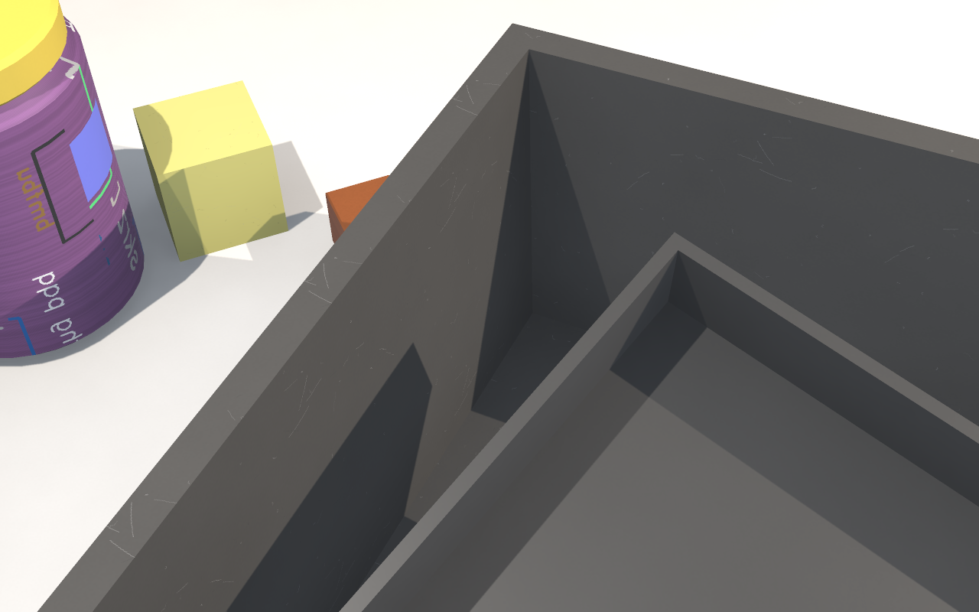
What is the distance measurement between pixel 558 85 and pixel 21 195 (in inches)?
7.04

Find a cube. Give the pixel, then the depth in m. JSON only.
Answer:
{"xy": [212, 170], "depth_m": 0.508}

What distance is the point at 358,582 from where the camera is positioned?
421 millimetres

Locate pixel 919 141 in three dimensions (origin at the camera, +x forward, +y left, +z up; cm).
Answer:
(38.2, -12.1, 4.6)

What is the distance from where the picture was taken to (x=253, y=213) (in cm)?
52.9

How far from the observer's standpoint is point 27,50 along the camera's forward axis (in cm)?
42.5

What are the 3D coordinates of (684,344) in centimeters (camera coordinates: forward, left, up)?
(37.6, -5.4, -1.1)

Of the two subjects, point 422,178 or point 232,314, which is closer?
point 422,178

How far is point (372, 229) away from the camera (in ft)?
1.193

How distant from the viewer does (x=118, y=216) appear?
1.612 feet

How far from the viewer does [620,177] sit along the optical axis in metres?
0.437

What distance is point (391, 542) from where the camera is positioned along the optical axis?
17.08 inches

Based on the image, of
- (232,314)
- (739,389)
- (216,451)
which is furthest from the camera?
(232,314)

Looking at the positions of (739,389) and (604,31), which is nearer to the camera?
(739,389)

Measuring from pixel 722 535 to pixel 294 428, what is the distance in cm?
11.3

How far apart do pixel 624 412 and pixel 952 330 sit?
0.120 m

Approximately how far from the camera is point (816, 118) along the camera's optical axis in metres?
0.390

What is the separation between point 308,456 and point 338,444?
1.7cm
